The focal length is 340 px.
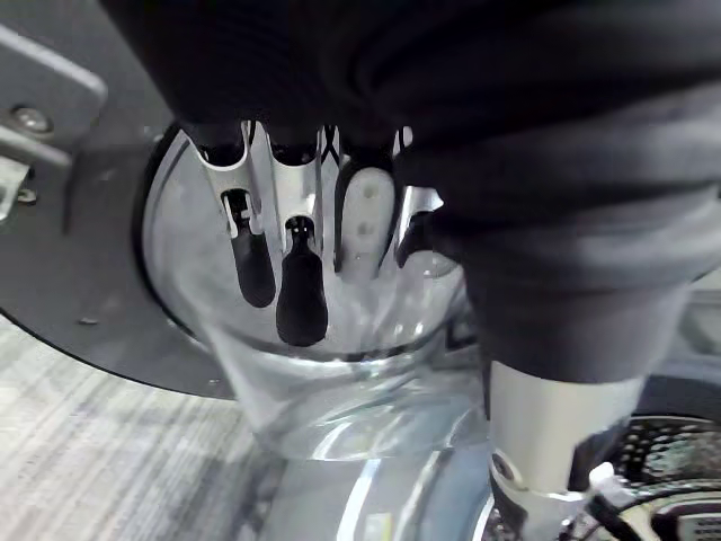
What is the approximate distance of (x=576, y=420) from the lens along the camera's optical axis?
2.62 inches

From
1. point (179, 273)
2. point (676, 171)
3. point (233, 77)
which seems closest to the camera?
point (676, 171)

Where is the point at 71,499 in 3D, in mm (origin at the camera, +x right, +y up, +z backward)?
(-296, -218, -337)

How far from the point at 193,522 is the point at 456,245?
1.611 ft

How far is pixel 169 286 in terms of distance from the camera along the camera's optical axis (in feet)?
0.709

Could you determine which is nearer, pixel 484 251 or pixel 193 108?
pixel 484 251

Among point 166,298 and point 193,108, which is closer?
point 193,108

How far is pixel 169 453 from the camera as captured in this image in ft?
1.359

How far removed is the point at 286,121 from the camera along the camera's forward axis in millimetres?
83

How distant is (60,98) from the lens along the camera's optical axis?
0.140 m

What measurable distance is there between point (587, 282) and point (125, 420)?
0.499 meters

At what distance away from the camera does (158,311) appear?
0.775ft

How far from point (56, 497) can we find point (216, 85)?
1.494 feet

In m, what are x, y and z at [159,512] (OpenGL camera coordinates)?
(-0.233, -0.257, -0.380)

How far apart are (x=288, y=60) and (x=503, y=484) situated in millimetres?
106

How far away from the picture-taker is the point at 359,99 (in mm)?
63

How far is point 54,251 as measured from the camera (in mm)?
184

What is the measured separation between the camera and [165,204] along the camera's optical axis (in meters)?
0.182

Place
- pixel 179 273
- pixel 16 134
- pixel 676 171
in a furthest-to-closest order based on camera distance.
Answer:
1. pixel 179 273
2. pixel 16 134
3. pixel 676 171

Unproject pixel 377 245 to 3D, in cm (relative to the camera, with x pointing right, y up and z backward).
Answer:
(0.3, 1.3, -12.3)

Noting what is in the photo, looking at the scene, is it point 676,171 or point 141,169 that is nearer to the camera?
point 676,171

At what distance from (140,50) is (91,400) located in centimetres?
45.8

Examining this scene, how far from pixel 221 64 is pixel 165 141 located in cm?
12.3
